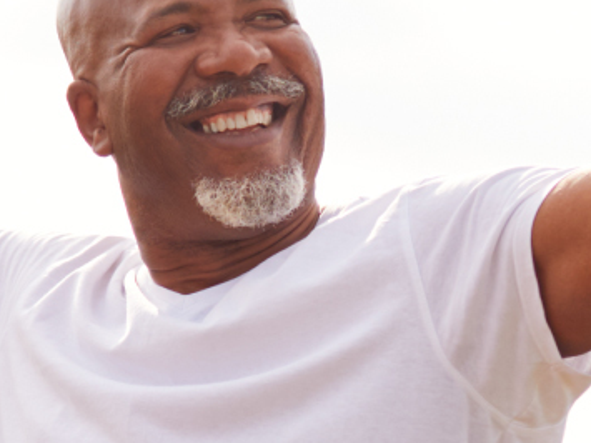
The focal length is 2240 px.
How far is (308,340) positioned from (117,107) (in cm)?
68

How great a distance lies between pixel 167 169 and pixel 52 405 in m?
0.43

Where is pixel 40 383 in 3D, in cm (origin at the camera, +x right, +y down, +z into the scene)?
(-42, 27, 380)

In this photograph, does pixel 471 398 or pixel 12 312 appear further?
pixel 12 312

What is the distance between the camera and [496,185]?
10.7 feet

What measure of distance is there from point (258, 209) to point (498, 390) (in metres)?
0.61

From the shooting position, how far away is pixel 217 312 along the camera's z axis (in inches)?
142

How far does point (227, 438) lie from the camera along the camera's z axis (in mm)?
3411

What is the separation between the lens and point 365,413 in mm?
3234

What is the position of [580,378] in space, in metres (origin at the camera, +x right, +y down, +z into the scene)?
(0.41, 0.23, 3.20)

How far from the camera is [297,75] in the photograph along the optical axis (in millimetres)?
3779

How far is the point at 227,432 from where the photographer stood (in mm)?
3423

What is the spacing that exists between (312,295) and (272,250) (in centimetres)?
32

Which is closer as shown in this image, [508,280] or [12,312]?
[508,280]

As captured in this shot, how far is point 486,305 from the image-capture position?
3.19m

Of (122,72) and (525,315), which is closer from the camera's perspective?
(525,315)

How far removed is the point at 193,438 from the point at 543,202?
0.70 meters

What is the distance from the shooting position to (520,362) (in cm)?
320

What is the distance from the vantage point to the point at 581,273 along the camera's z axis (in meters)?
3.00

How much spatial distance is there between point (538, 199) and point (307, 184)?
26.8 inches

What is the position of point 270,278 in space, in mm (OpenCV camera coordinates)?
(-38, 91, 3555)
